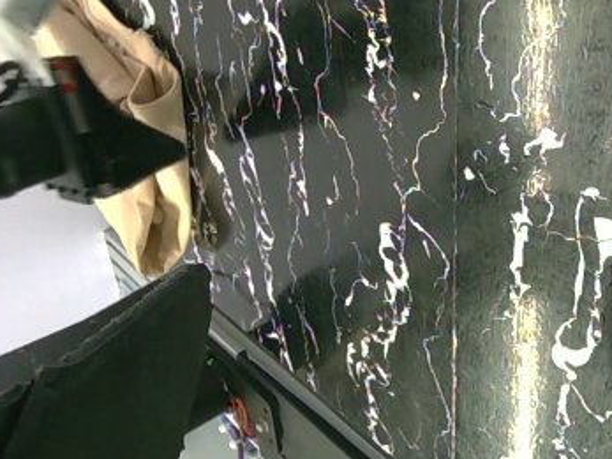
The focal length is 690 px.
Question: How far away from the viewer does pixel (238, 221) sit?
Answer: 58.9 centimetres.

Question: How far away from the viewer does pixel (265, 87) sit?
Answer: 47.1 centimetres.

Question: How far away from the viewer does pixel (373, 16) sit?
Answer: 35.3 centimetres.

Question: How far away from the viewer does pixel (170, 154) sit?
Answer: 55.5 centimetres.

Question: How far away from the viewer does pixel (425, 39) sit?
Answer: 32.6 centimetres.

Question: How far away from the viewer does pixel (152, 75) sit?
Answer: 60.1 centimetres.

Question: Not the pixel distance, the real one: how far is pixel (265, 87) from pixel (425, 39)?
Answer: 16.8 centimetres.

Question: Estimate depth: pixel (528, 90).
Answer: 28.6 centimetres.

